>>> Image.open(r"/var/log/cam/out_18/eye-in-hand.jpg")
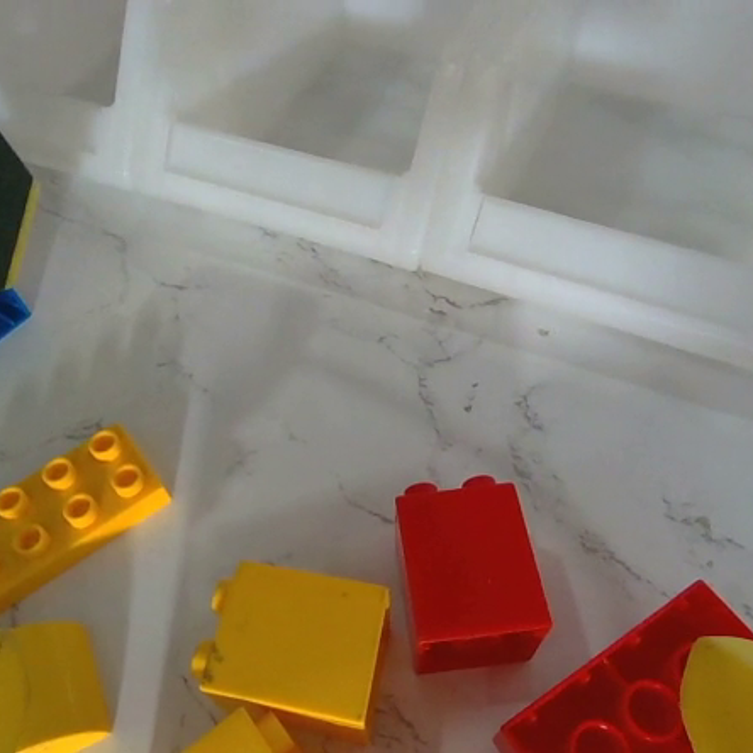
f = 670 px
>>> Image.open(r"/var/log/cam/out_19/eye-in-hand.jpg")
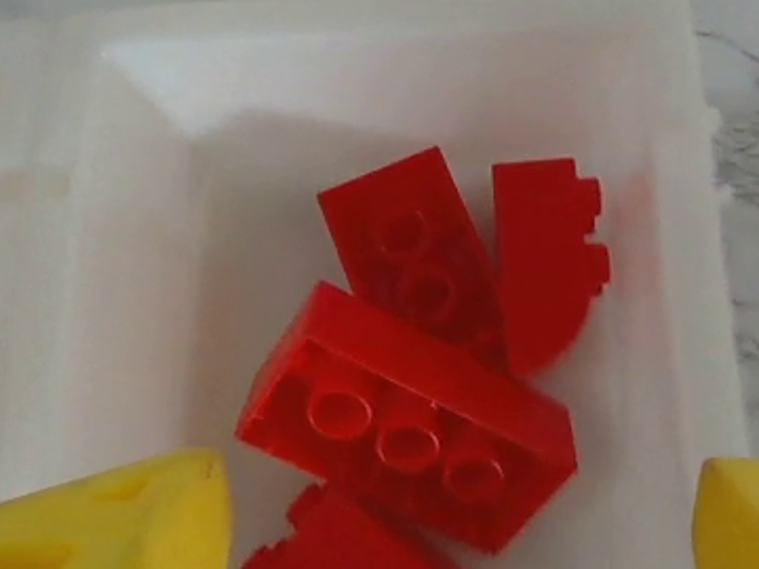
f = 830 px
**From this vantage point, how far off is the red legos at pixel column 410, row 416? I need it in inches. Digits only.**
6.4

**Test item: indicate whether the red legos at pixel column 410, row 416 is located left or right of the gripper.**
left

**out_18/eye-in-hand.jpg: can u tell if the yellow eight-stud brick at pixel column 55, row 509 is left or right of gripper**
left

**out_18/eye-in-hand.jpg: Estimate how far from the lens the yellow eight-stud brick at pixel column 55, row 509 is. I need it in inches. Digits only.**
7.9

